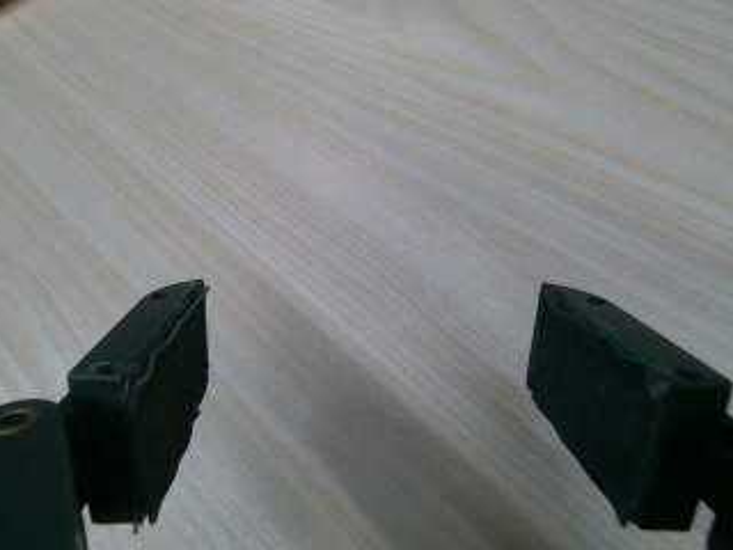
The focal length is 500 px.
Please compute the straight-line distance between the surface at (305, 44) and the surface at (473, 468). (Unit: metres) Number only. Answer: 0.150
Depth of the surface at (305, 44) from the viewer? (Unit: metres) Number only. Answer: 0.179
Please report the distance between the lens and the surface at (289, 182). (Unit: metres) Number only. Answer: 0.154
